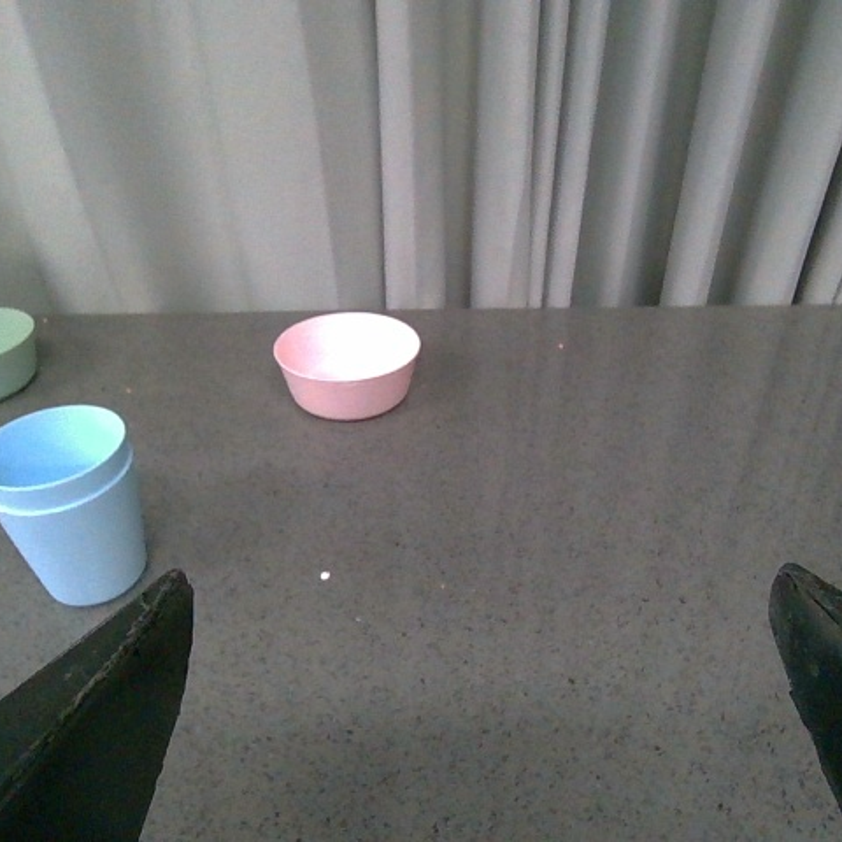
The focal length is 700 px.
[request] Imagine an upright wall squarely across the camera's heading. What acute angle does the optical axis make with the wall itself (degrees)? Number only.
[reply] 57
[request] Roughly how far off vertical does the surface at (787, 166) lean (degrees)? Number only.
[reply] 4
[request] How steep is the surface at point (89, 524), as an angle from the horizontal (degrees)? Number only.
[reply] 84
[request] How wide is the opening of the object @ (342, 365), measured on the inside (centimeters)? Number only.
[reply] 12
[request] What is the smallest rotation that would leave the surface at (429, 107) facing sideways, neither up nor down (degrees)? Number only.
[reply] 1
